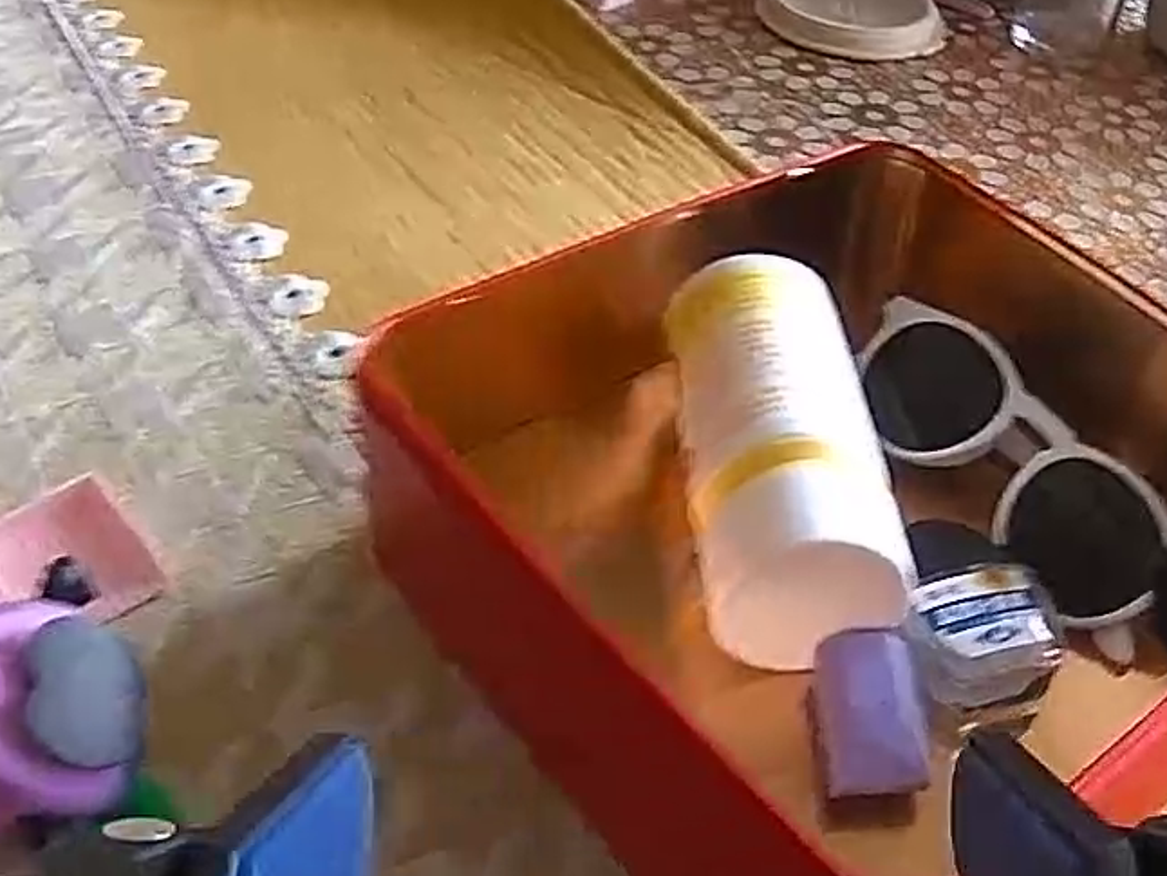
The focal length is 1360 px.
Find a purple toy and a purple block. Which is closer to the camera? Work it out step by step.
Purple toy: pixel (42, 710), depth ≈ 24.2 cm
Purple block: pixel (869, 728), depth ≈ 27.8 cm
Depths: 24.2 < 27.8
Answer: purple toy
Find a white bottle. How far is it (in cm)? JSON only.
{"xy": [788, 481], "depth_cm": 29.0}
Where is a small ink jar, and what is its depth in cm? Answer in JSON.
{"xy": [981, 643], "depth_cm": 29.2}
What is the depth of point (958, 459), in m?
0.34
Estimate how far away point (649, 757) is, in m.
0.24
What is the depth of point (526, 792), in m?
0.29
